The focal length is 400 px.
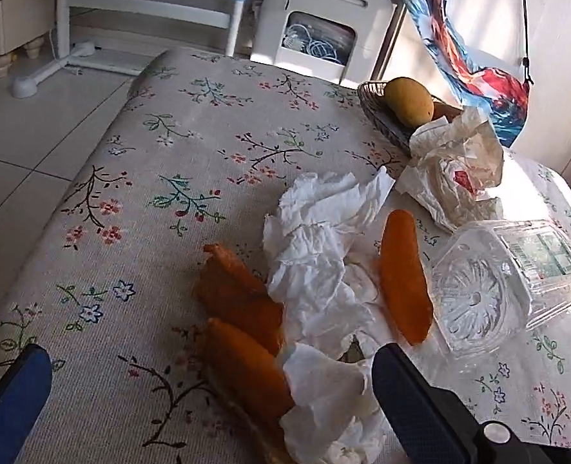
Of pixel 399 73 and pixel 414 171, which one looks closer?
pixel 414 171

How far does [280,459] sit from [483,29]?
1.20 metres

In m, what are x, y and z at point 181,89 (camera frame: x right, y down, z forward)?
(-0.075, -0.108, 0.279)

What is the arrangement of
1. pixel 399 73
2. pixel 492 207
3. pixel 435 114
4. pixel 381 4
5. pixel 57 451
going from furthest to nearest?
pixel 399 73 > pixel 381 4 > pixel 435 114 > pixel 492 207 > pixel 57 451

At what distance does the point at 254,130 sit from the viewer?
0.27 meters

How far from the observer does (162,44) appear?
124.0 centimetres

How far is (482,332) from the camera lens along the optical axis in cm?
16.3

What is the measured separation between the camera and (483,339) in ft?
0.54

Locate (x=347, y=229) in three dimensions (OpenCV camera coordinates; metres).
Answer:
(0.033, -0.002, 0.211)

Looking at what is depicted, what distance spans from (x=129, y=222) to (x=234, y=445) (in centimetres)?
11.2

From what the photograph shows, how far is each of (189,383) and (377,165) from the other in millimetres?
213

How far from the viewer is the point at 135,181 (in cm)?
19.8

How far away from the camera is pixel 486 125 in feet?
0.86

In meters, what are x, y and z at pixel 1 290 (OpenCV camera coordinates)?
(-0.483, 0.103, 0.554)

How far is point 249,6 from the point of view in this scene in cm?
104.1

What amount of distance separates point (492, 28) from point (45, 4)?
55.53 inches

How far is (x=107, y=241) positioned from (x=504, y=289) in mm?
174

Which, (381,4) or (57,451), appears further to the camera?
(381,4)

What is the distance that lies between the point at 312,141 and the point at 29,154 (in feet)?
2.72

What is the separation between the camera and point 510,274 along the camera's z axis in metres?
0.15

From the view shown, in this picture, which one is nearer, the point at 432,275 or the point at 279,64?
the point at 432,275

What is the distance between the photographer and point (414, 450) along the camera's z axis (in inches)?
3.31

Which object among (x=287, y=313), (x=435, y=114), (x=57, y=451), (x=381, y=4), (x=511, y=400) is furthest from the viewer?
(x=381, y=4)
